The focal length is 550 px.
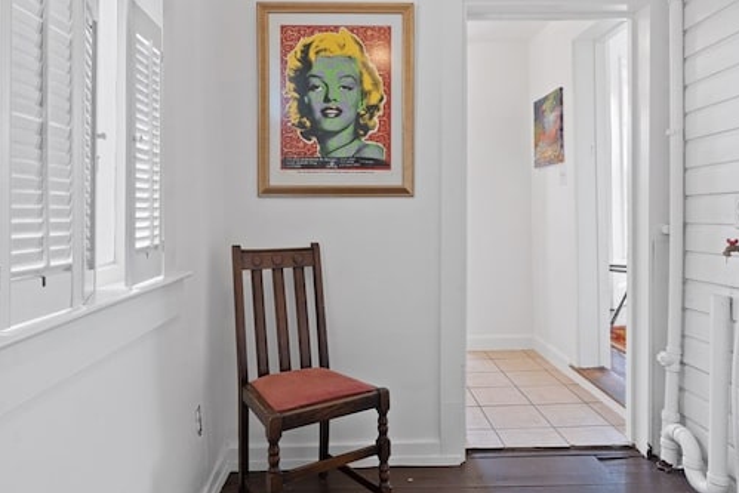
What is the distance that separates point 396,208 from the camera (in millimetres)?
2481

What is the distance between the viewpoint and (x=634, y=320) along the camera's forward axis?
2574mm

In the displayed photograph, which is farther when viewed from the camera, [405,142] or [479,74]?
[479,74]

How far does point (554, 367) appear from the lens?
3.97m

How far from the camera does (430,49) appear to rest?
2453 mm

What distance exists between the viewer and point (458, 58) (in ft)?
8.04

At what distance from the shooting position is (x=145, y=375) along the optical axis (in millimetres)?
1571

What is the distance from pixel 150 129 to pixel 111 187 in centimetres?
20

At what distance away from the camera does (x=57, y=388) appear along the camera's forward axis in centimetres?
109

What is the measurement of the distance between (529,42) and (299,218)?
299cm

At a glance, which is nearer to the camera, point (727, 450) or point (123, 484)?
point (123, 484)

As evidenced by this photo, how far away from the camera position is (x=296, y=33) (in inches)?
95.6

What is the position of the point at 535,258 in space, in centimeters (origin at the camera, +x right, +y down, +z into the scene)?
(136, 10, 446)

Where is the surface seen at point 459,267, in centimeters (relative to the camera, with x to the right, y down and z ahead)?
(41, 9, 247)

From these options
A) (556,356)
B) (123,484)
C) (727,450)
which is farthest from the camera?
(556,356)

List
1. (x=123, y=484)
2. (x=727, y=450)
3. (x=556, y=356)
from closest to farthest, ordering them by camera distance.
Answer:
(x=123, y=484)
(x=727, y=450)
(x=556, y=356)

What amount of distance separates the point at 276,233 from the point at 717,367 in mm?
1856

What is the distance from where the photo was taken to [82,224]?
3.76 ft

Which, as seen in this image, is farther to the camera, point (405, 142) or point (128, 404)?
point (405, 142)

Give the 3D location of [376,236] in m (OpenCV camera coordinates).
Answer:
(0.03, -0.05, 2.49)

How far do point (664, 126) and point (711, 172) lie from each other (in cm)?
35

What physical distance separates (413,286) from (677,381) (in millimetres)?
1211

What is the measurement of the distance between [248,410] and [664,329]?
1.87 meters
